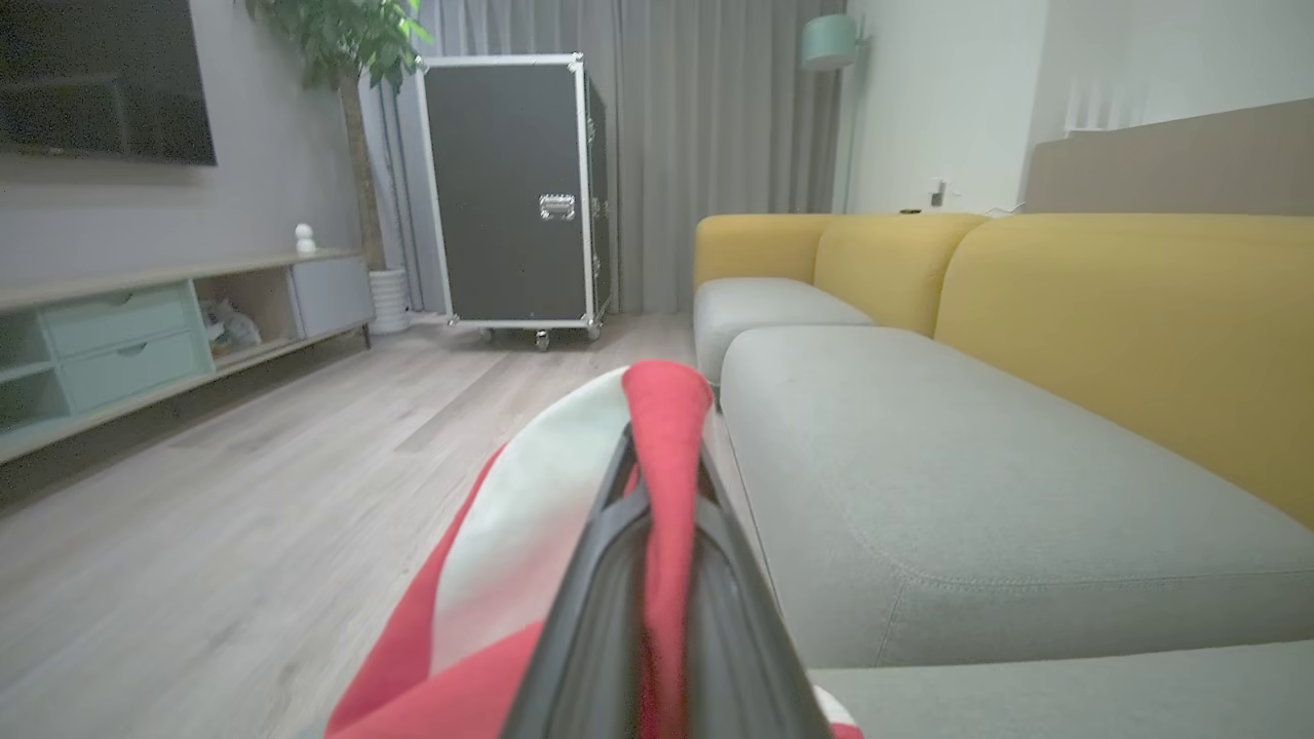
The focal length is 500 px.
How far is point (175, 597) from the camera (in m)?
0.885
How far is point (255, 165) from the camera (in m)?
2.166
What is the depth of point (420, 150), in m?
3.162
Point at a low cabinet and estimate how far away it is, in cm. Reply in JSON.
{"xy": [122, 339], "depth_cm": 133.9}
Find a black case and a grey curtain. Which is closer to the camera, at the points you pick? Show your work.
Black case: at (509, 189), depth ≈ 223.2 cm
Grey curtain: at (708, 133), depth ≈ 318.1 cm
Compare the depths: 223.2 < 318.1
Closer: black case
